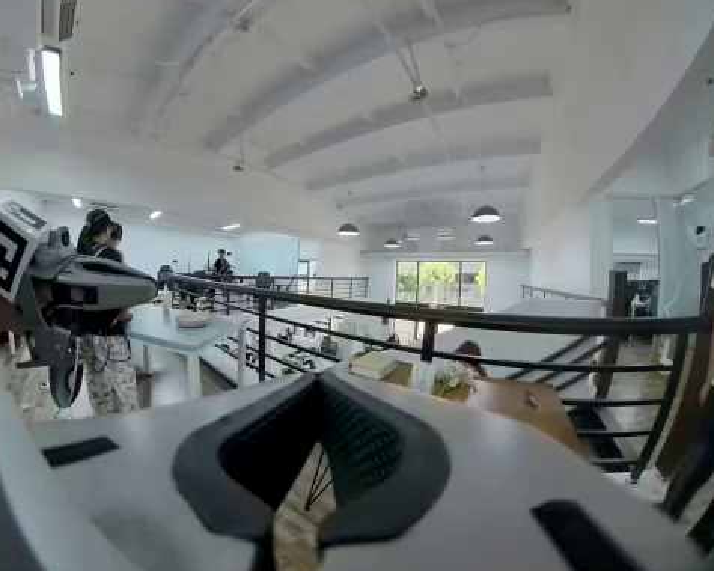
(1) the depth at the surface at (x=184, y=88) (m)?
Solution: 1.827 m.
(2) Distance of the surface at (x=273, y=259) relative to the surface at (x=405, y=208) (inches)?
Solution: 168.7 in.
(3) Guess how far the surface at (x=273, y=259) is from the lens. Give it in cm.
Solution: 585.9 cm.
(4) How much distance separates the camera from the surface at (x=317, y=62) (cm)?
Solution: 197.6 cm.
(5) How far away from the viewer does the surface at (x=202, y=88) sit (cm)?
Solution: 195.5 cm.
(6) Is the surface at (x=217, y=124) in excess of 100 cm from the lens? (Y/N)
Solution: Y.
